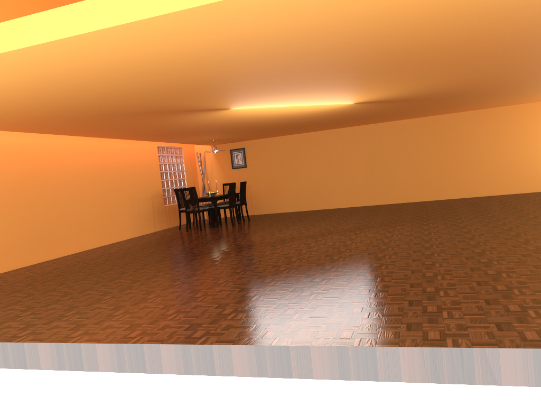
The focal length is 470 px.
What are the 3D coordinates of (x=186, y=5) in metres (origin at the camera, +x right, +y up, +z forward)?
(-0.42, 0.98, 2.33)

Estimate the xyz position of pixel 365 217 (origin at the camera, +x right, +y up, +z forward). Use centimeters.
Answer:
(158, -24, 780)

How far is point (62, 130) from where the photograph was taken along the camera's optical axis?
19.9 ft

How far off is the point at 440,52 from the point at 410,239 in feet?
6.69

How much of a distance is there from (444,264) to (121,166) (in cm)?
627

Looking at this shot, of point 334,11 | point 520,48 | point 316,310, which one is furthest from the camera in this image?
point 520,48

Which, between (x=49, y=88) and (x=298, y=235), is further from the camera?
(x=298, y=235)

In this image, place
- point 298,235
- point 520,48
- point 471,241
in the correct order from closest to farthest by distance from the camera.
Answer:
point 520,48
point 471,241
point 298,235

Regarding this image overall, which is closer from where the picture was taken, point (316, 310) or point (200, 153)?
point (316, 310)

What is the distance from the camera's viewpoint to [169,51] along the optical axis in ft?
9.91

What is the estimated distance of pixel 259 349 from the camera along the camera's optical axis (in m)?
2.37

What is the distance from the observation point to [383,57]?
12.7 feet

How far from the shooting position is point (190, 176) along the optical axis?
428 inches

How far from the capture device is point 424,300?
283 centimetres

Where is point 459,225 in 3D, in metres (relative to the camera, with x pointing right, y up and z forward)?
(2.31, -0.28, 5.71)

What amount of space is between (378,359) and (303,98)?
12.7ft

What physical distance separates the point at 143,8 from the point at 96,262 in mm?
4201

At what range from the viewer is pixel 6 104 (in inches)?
162

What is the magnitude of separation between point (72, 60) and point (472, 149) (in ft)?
27.1

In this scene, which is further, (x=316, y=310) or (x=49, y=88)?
(x=49, y=88)

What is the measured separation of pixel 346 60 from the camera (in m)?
3.80

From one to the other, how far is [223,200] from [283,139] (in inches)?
80.5

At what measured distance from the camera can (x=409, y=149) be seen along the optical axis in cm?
969
